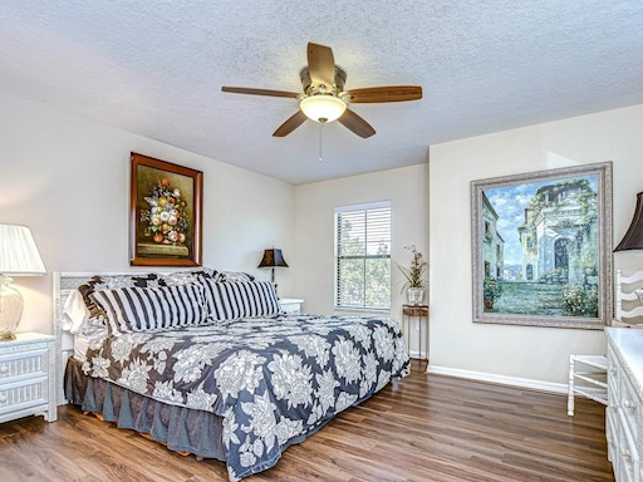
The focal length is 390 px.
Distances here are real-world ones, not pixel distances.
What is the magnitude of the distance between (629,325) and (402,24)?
2870mm

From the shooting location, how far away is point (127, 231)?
4053mm

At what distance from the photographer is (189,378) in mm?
2445

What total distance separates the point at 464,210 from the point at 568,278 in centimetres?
122

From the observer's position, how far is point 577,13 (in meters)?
2.12

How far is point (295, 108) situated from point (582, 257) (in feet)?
9.72

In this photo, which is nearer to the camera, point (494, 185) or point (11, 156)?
point (11, 156)

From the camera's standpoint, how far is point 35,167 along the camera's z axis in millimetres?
3441

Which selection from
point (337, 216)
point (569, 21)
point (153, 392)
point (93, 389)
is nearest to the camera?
point (569, 21)

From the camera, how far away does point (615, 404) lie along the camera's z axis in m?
1.84

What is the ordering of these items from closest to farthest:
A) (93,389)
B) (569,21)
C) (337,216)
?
(569,21) < (93,389) < (337,216)

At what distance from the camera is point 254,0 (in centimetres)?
208

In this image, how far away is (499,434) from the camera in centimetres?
269

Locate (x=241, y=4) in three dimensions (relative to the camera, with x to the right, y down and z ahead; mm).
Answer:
(-421, -1260, 2112)

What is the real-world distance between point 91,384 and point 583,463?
3.54 meters

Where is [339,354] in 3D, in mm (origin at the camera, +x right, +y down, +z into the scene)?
(146, 882, 3024)

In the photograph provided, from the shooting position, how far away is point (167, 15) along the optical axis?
2.23 meters

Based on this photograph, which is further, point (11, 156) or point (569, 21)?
point (11, 156)

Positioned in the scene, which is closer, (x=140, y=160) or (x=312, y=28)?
(x=312, y=28)

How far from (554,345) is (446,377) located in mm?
1122

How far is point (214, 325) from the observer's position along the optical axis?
354 cm

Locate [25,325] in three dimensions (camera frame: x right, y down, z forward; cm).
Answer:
(-243, 70, 333)

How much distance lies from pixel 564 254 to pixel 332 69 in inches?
112
